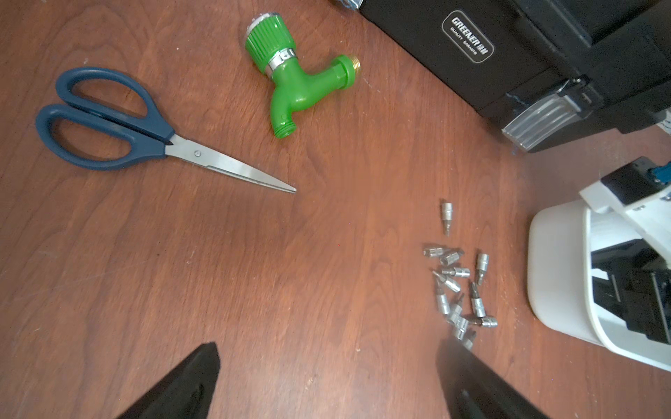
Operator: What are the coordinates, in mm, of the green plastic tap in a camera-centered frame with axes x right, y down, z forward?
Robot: -25, -105, 198
